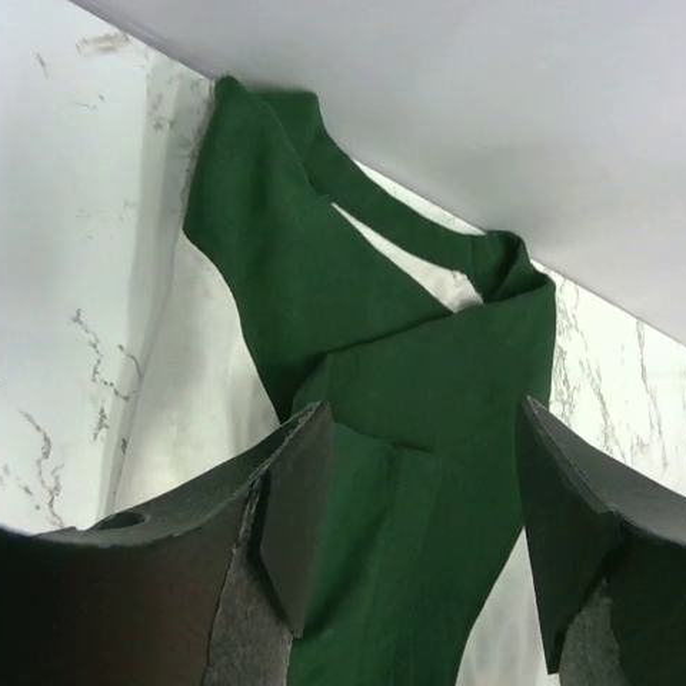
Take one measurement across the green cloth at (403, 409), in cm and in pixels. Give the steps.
Physical span ~ 24.5 cm
Endpoints: (345, 155), (460, 655)
Apparent span = sqrt((460 - 345)**2 + (655 - 155)**2) = 513 px
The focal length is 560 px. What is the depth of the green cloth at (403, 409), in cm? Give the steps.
Distance = focal length * physical span / apparent span = 560 * 24.5 / 513 = 26.7 cm
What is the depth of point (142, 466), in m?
0.183
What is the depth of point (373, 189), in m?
0.264
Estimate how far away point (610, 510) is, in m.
0.079
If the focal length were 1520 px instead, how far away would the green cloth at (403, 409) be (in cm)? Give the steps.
Distance = focal length * physical span / apparent span = 1520 * 24.5 / 513 = 72.6 cm
